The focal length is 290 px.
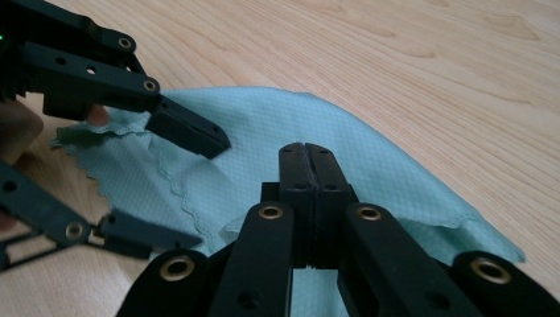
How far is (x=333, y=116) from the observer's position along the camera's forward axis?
0.163m

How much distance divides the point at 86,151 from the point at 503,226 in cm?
24.2

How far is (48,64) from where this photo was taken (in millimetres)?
110

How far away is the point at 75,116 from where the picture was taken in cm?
15.1

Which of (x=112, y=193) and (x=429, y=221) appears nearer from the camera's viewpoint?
(x=429, y=221)

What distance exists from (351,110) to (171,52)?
0.146 meters

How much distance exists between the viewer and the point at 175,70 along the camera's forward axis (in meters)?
0.213

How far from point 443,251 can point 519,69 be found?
0.160 meters

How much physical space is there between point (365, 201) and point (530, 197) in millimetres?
95

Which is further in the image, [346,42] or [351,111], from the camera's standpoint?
[346,42]

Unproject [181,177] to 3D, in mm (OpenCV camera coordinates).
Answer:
(-57, 11, 167)

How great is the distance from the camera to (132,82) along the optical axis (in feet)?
0.415

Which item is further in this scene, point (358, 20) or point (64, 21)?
point (358, 20)

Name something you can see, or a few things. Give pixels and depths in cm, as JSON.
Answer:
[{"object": "cloth", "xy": [396, 184], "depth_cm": 12.2}]

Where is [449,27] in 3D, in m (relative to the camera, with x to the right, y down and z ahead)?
(0.130, -0.100, 0.217)

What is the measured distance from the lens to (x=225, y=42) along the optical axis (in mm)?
225

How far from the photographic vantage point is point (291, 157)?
9.3 cm

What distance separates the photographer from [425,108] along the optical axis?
0.182 meters
